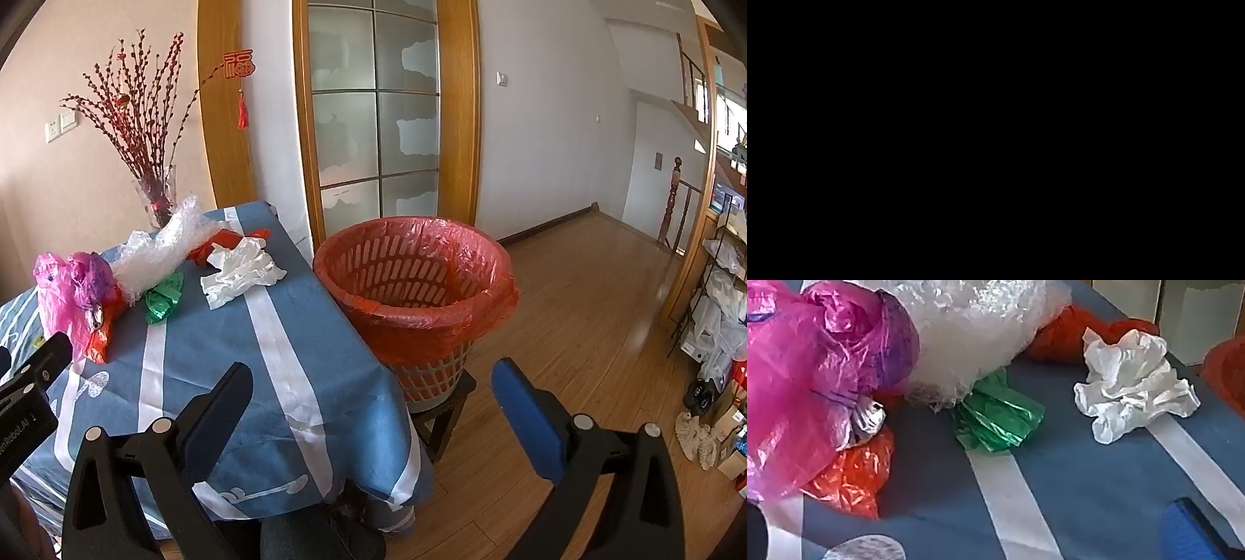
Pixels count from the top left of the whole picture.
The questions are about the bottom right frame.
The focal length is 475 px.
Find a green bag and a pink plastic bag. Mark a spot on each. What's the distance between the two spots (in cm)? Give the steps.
Green bag: pixel (997, 416), depth ≈ 29.9 cm
Pink plastic bag: pixel (762, 373), depth ≈ 23.5 cm
Difference in the image plane ≈ 13.0 cm
Depth difference = 29.9 - 23.5 = 6.4 cm
Distance = √(difference in the image plane² + depth difference²) = √(13.0² + 6.4²) = 14.5 cm
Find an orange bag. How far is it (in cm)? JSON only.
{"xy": [855, 470], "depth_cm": 25.3}
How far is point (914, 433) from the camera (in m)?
0.315
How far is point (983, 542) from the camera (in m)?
0.233
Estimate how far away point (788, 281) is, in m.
0.605
